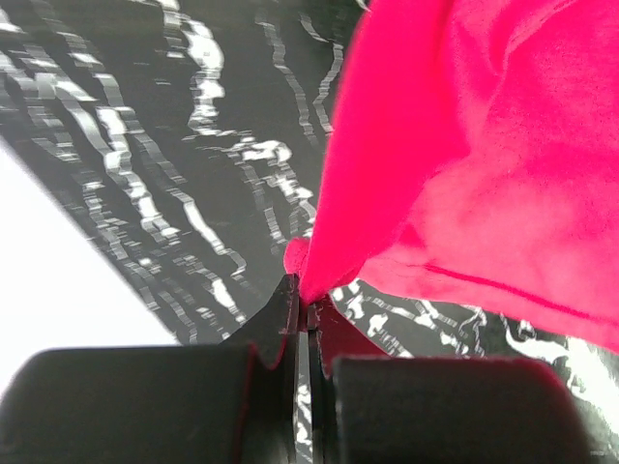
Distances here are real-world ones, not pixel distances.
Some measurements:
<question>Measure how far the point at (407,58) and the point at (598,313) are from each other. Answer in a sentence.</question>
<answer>From the point at (407,58) to the point at (598,313) it is 16.9 cm.</answer>
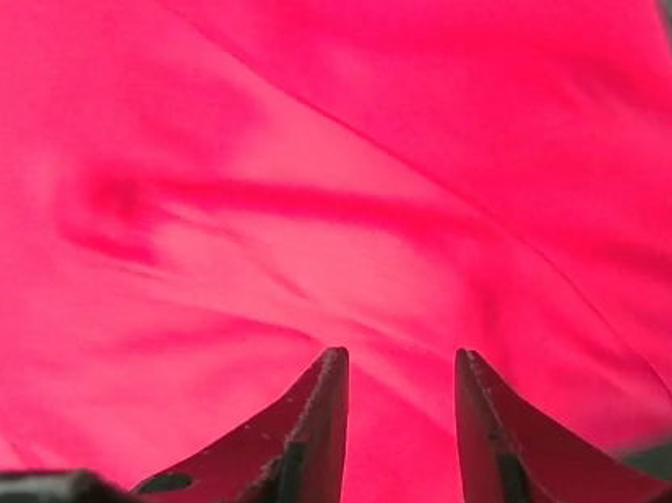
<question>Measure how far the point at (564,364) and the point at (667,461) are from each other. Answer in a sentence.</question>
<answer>From the point at (564,364) to the point at (667,461) it is 6.0 cm.</answer>
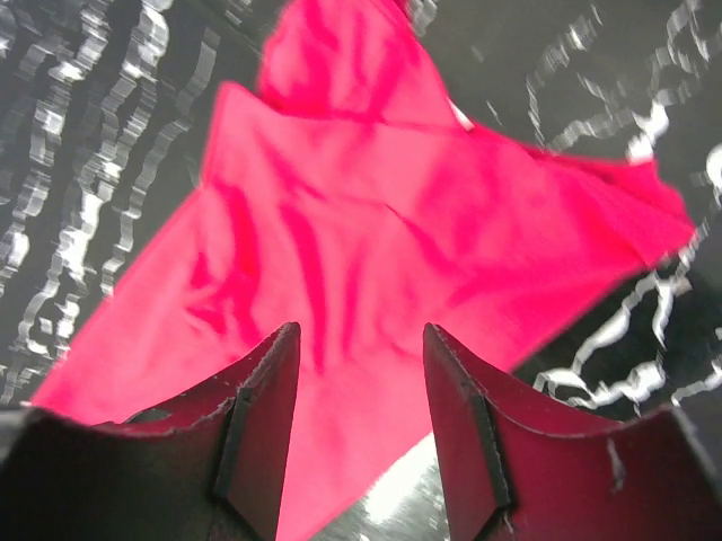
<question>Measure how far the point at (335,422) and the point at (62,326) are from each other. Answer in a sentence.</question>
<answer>From the point at (335,422) to the point at (62,326) it is 22.6 cm.</answer>
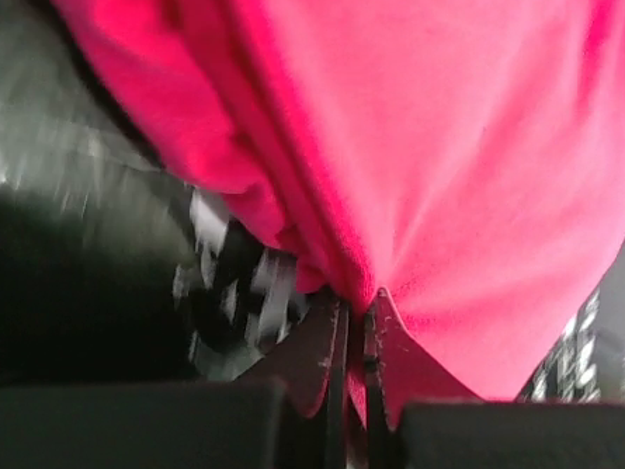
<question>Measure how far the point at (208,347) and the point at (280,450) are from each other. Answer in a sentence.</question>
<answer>From the point at (208,347) to the point at (280,450) it is 9.1 cm.</answer>
